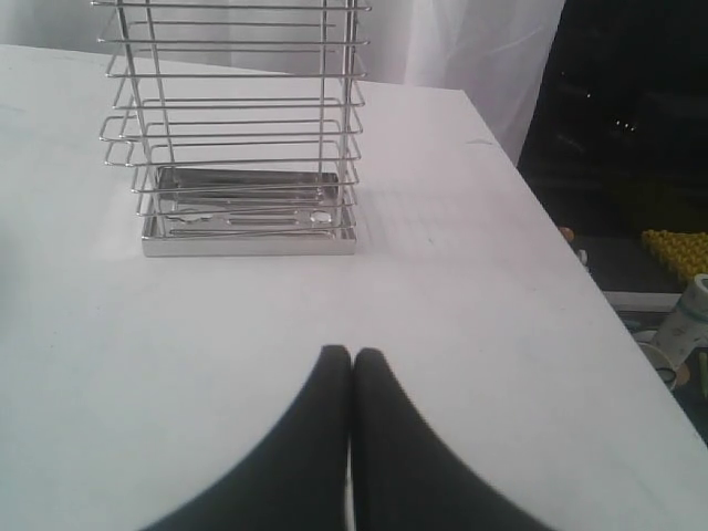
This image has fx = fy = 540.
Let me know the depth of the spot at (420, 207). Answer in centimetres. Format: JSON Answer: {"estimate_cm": 46.6}
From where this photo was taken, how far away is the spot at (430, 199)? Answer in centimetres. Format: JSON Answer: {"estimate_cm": 47.7}
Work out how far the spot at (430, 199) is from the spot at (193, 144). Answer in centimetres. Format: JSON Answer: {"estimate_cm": 21.9}
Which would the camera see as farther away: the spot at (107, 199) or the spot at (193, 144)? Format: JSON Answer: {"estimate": "spot at (193, 144)"}
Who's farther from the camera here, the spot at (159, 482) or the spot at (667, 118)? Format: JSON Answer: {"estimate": "spot at (667, 118)"}
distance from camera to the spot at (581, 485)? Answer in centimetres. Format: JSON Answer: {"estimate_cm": 27.6}
